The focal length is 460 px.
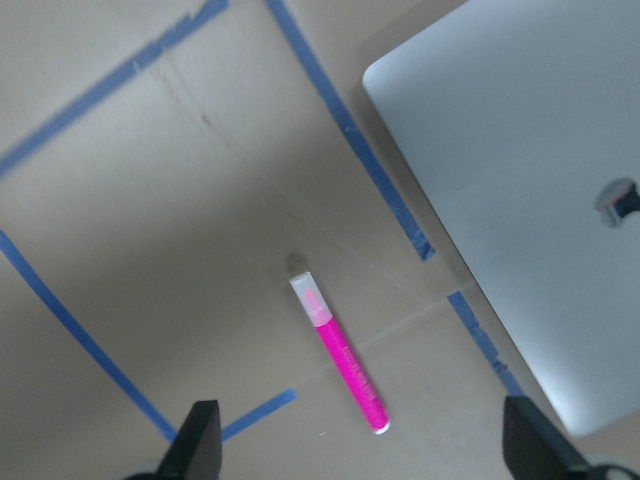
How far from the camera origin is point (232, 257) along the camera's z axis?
34.4cm

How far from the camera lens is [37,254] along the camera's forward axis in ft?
1.132

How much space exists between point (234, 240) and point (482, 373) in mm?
220

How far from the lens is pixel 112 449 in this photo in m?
0.390

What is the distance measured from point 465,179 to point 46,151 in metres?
0.294

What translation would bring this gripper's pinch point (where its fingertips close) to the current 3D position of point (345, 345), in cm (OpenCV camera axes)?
(0.4, 2.2, 18.9)

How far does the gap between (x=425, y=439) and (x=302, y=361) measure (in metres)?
0.124

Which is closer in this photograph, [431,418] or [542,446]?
[542,446]

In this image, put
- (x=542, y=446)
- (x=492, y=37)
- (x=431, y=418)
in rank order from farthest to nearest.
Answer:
(x=431, y=418) > (x=492, y=37) > (x=542, y=446)

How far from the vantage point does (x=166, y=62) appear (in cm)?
30.9

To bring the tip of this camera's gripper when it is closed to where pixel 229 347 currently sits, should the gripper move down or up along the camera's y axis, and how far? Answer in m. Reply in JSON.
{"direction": "down", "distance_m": 0.027}

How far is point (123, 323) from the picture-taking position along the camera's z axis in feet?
1.178

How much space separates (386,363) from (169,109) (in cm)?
24.8

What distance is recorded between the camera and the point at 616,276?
13.19 inches

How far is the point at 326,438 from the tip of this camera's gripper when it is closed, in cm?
24.9

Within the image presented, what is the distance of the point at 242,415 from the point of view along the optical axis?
379 millimetres

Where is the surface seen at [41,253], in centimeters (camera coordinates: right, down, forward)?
(-21.1, 1.1, 34.5)

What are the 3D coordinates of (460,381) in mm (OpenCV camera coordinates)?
(109, 114, 369)

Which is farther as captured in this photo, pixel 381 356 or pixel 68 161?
pixel 381 356

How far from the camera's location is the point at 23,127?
1.053 feet

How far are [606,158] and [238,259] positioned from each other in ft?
0.875

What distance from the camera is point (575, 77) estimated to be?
301 mm

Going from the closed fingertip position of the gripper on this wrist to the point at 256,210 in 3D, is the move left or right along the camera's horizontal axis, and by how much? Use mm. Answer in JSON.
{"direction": "left", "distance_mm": 61}

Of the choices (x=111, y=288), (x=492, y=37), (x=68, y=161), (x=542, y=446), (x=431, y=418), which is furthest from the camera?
(x=431, y=418)

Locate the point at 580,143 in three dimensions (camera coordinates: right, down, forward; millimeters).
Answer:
(172, -64, 311)

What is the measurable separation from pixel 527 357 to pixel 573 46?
0.223 meters

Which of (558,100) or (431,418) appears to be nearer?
(558,100)
